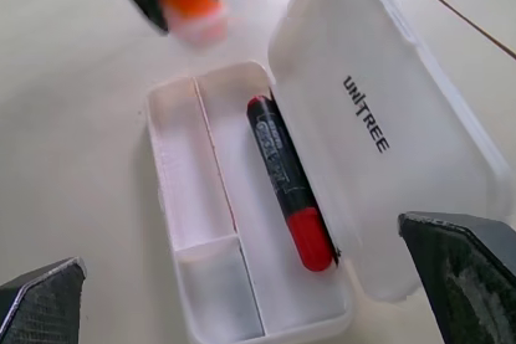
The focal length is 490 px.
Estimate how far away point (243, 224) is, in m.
0.281
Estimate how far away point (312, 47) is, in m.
0.292
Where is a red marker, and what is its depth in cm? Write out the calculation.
Position in the image: (289, 180)
Edges: (274, 189), (305, 177)
Span in pixels = sqrt((305 - 274)^2 + (189 - 177)^2) = 33 px
Actual span ≈ 1.8 cm
Distance = focal length * actual span / span in pixels = 490 * 1.8 / 33 = 26.7 cm
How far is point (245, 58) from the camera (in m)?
0.350
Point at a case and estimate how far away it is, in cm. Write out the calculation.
Position in the image: (391, 143)
Edges: (173, 255), (438, 65)
Span in pixels = sqrt((438 - 173)^2 + (255 - 65)^2) = 326 px
Actual span ≈ 15.7 cm
Distance = focal length * actual span / span in pixels = 490 * 15.7 / 326 = 23.6 cm
